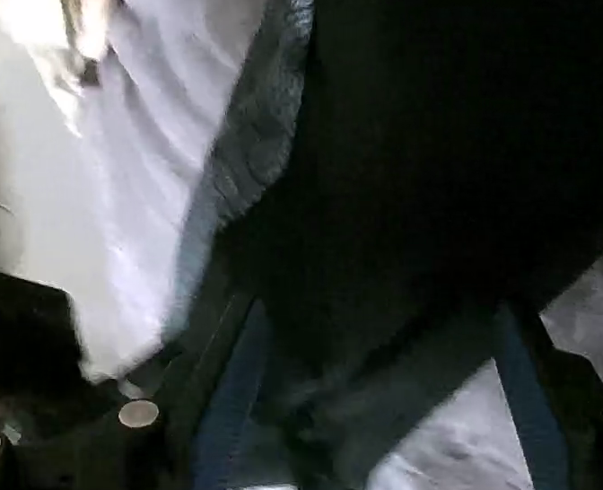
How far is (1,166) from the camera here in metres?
1.837

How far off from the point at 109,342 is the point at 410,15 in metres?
1.792

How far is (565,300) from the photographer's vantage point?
5.93 inches

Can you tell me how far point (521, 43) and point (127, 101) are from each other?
0.583 metres

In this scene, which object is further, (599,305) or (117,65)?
(117,65)

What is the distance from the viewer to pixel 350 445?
23.3cm

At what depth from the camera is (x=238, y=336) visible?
0.357ft

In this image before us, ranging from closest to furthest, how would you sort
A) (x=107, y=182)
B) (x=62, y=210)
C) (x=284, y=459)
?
(x=284, y=459)
(x=107, y=182)
(x=62, y=210)

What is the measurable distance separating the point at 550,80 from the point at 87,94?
0.929 m

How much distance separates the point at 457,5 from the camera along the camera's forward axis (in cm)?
13.3

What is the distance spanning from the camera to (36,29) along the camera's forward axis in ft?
2.436

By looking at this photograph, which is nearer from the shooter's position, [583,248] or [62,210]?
[583,248]

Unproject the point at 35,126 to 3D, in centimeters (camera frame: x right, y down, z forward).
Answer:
(-104.7, -41.7, 194.5)

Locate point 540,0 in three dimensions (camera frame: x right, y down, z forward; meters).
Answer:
(0.058, -0.059, 0.116)

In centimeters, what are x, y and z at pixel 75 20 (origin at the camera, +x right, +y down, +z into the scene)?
(-33.6, -30.7, 70.5)

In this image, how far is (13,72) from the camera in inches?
78.08

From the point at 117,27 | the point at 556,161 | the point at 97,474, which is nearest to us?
the point at 97,474

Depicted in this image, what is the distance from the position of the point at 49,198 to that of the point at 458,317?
77.66 inches

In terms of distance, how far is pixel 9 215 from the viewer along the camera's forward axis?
5.856 feet

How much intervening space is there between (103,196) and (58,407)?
77.7 centimetres

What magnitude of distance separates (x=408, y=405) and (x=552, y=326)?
6.8 centimetres

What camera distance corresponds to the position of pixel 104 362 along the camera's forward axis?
1728 mm

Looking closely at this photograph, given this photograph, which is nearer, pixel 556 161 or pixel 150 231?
pixel 556 161
